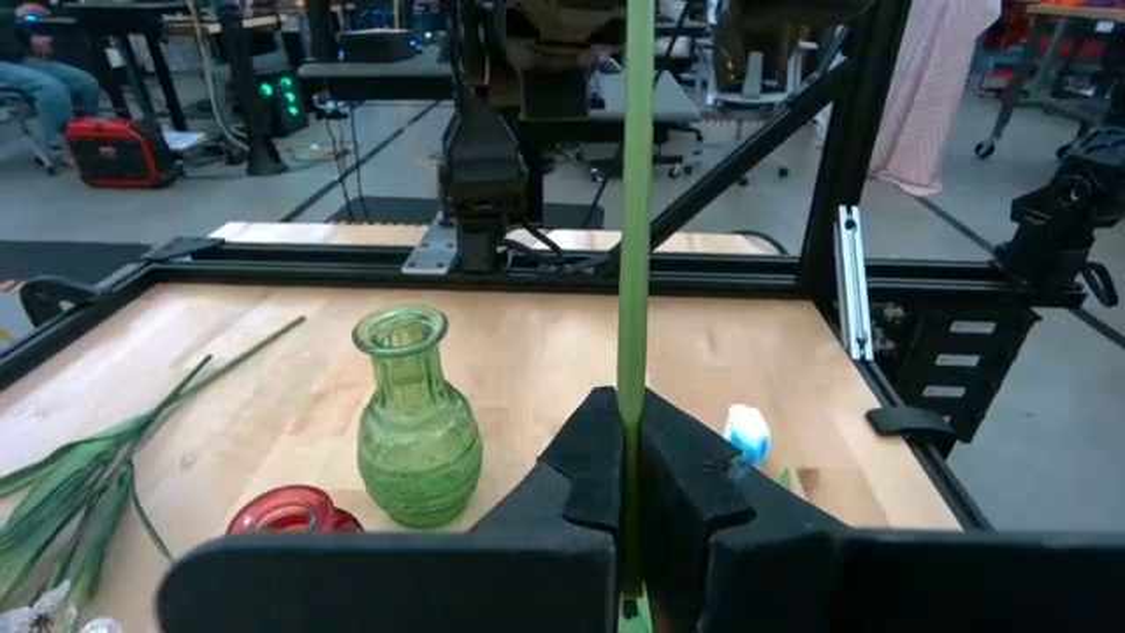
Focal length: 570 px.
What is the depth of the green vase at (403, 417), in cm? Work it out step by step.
True size ~ 6.3 cm
Endpoints: (360, 419), (471, 414)
Size in pixels = sqrt((471 - 360)**2 + (419 - 414)**2) = 111 px
Distance = focal length * true size / size in pixels = 570 * 6.3 / 111 = 32.4 cm
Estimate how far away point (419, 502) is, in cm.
33.1
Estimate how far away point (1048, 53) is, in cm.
428.4
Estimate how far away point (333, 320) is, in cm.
57.5
